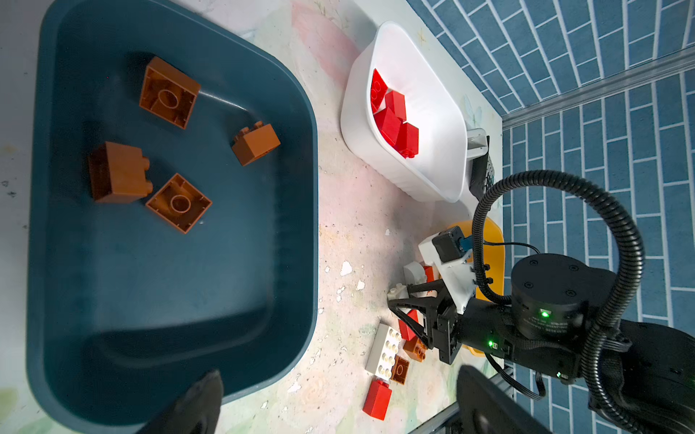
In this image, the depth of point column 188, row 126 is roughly 21 cm.
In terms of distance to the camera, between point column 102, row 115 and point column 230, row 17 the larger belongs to point column 230, row 17.
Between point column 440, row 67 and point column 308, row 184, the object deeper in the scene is point column 440, row 67.
